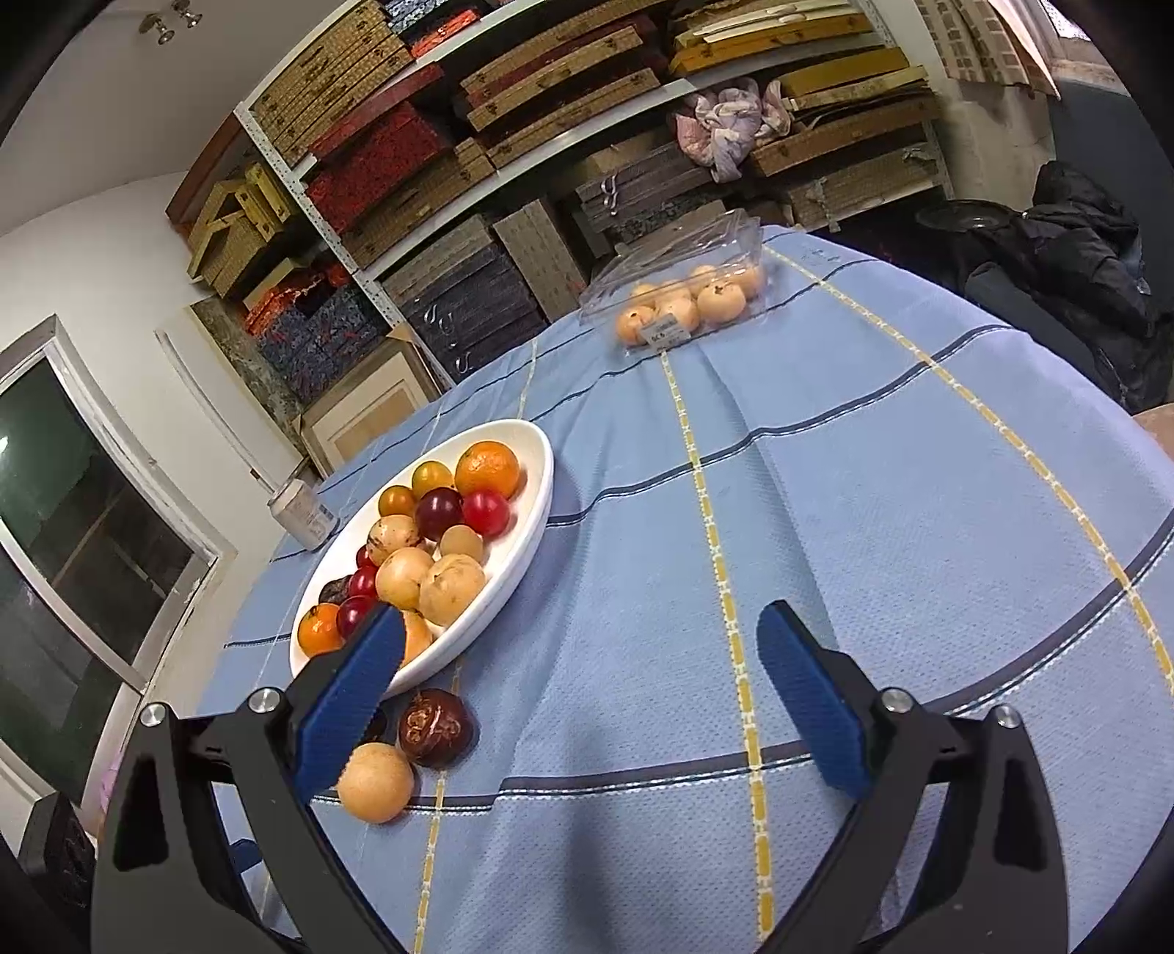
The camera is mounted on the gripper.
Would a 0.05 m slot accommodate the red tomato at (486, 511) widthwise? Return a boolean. true
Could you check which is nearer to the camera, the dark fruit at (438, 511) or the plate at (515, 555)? the plate
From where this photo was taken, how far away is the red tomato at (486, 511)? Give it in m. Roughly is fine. 0.29 m
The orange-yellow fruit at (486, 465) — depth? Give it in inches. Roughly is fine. 12 in
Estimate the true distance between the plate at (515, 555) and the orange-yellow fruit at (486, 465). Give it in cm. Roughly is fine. 10 cm
